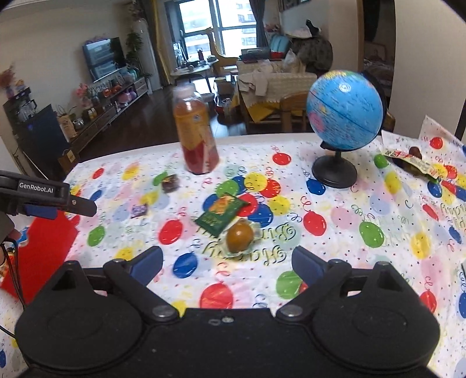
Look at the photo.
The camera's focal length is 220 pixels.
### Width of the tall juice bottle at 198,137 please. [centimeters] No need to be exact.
That'd be about 6 cm.

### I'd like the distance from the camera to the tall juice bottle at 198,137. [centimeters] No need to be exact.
40 cm or so.

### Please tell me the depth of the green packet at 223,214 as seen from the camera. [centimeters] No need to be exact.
35 cm from the camera.

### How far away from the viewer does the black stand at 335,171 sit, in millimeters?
I'd estimate 384 mm.

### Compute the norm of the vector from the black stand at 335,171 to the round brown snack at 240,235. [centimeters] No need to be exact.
It comes to 23 cm.

